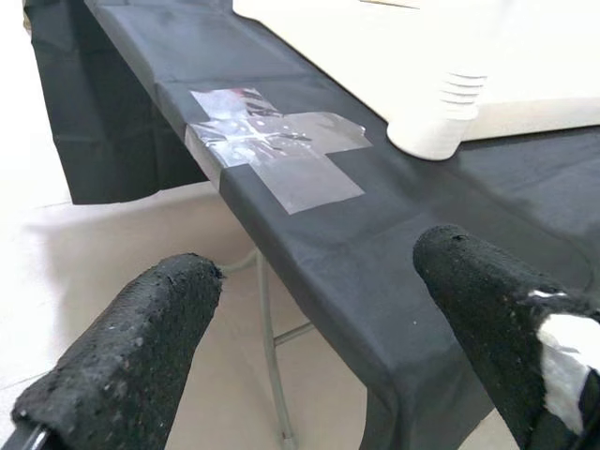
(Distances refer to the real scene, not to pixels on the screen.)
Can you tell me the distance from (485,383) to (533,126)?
31.4 centimetres

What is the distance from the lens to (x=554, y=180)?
0.281 meters

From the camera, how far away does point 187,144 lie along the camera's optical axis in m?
0.250

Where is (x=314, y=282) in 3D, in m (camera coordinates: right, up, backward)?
(0.004, -0.026, -0.168)

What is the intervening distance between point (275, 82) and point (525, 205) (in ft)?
0.716

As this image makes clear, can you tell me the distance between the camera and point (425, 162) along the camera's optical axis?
0.268m

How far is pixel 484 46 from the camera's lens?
0.225 metres

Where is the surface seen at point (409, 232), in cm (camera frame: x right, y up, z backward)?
(5.6, -0.5, -20.7)

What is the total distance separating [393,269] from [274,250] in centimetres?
5.8

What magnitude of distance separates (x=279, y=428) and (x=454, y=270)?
80.6cm

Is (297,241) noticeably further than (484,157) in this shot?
No

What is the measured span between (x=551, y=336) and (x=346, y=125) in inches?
9.88

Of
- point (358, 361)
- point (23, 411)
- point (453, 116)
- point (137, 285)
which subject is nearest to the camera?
point (23, 411)

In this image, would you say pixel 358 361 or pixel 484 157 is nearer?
pixel 358 361

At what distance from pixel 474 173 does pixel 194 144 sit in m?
0.193

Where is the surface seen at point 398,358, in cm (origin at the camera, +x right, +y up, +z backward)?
(3.5, -5.2, -14.4)

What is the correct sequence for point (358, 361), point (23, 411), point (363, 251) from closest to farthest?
point (23, 411) → point (358, 361) → point (363, 251)

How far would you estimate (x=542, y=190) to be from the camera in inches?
10.46

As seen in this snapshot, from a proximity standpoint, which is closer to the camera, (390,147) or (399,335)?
(399,335)

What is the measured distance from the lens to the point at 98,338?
62 millimetres

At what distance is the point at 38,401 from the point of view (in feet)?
0.174

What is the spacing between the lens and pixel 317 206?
206mm

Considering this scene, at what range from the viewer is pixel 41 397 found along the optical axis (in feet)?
0.175
